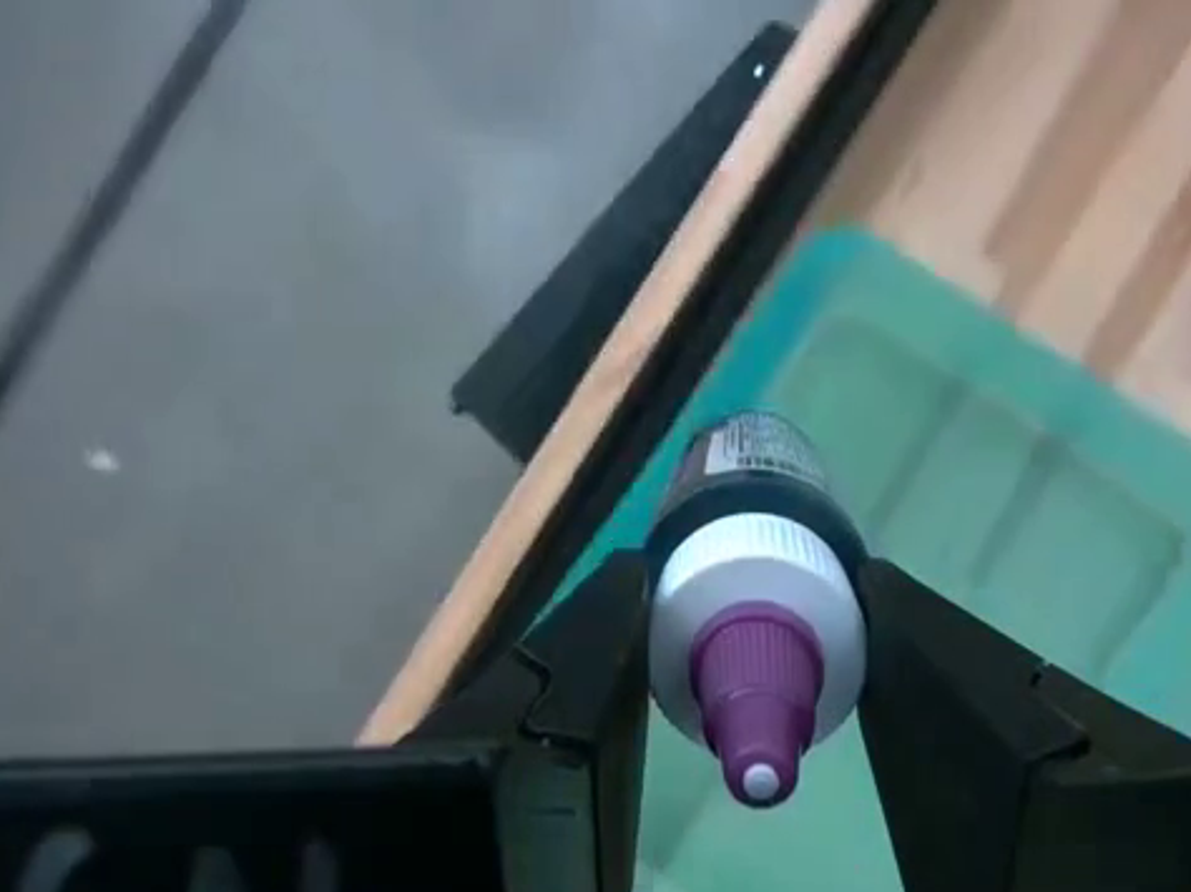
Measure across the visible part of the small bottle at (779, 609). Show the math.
Physical span ~ 2.3 cm
Opposite edges: (654, 609), (858, 609)
Span in the image = 858 - 654 = 204 px
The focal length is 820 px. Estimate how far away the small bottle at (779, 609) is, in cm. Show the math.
Distance from the camera = focal length * physical span / span in the image = 820 * 2.3 / 204 = 9.2 cm
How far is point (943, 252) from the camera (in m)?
0.336
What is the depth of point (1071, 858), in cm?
5.6
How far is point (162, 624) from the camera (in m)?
1.330
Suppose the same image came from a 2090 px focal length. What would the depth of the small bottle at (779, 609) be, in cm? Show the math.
Distance from the camera = focal length * physical span / span in the image = 2090 * 2.3 / 204 = 23.6 cm
